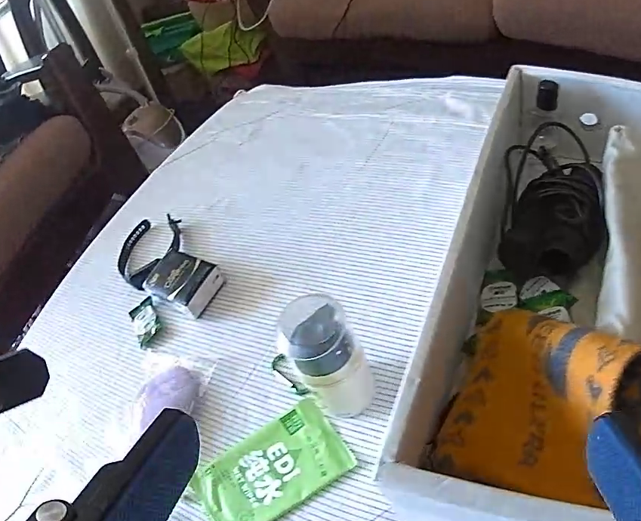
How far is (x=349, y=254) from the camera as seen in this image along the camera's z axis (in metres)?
0.441

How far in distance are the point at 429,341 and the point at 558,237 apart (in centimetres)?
15.3

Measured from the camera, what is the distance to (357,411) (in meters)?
0.325

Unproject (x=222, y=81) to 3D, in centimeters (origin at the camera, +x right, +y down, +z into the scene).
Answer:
(-35.5, -61.7, 151.9)

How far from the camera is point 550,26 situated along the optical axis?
0.813 metres

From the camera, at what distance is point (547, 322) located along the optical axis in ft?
0.813

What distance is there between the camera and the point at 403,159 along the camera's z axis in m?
0.514

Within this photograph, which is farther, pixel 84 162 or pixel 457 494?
pixel 84 162

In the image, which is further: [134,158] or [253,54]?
[253,54]

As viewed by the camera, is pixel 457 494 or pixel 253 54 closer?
pixel 457 494

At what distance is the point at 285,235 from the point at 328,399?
217 millimetres

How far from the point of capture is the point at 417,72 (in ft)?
3.530

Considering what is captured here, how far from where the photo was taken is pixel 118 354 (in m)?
0.444

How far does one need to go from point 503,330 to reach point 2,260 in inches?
39.24

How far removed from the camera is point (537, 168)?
393 millimetres

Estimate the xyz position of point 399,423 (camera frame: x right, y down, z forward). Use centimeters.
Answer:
(3.5, 7.6, 20.6)

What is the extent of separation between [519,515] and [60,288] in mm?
585

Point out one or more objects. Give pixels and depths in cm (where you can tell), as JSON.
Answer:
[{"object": "white box", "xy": [461, 300]}, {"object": "clear-capped bottle", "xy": [327, 353]}, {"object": "orange cloth", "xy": [538, 399], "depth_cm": 24.1}, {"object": "black cable", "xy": [557, 217]}, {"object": "green sachet", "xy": [274, 470], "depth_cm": 31.9}]
